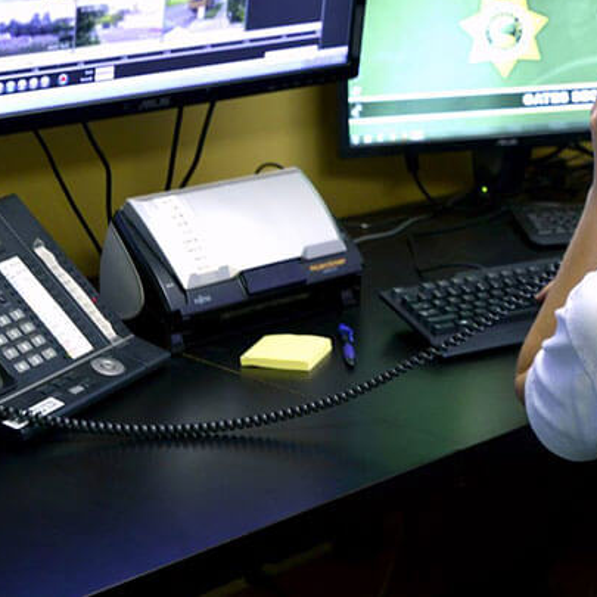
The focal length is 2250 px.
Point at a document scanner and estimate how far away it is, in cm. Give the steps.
Position in the image: (226, 257)
Edges: (102, 274), (350, 242)
Size in pixels = √((350 − 102)² + (274 − 242)²) = 250 px
Physical size ≈ 33.3 cm
Depth = focal length × physical size ÷ size in pixels = 2250 × 33.3 ÷ 250 = 299.7 cm
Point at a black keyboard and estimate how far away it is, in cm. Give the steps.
Position in the image: (475, 305)
Edges: (398, 314), (557, 270)
Size in pixels = √((557 − 398)² + (314 − 270)²) = 165 px
Physical size ≈ 22.1 cm
Depth = focal length × physical size ÷ size in pixels = 2250 × 22.1 ÷ 165 = 301.4 cm
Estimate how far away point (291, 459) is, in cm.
262.0
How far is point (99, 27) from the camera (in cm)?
292.4
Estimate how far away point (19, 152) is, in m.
3.098
